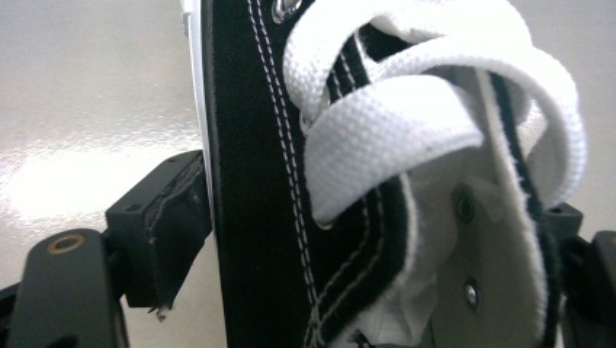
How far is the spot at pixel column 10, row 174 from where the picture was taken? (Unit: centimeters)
Approximately 27.6 centimeters.

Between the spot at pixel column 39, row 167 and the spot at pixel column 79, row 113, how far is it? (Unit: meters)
The distance is about 0.058 meters.

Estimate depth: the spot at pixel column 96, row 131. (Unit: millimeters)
288 millimeters from the camera.

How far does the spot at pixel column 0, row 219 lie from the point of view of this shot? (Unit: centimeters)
Approximately 27.1 centimeters.

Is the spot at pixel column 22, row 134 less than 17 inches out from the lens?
Yep.

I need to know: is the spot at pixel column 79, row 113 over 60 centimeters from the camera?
Nope.

